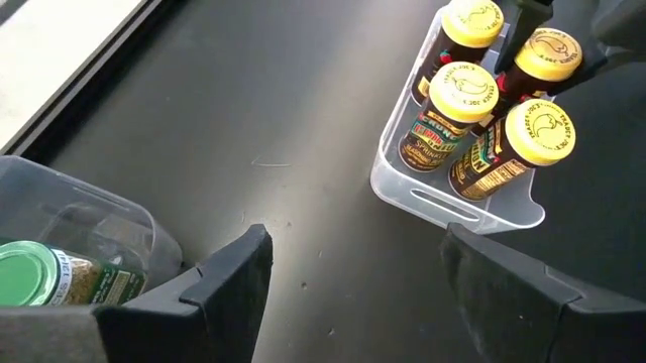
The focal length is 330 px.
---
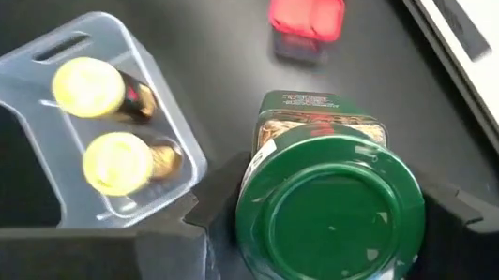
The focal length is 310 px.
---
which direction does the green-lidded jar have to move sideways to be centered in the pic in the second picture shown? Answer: Left
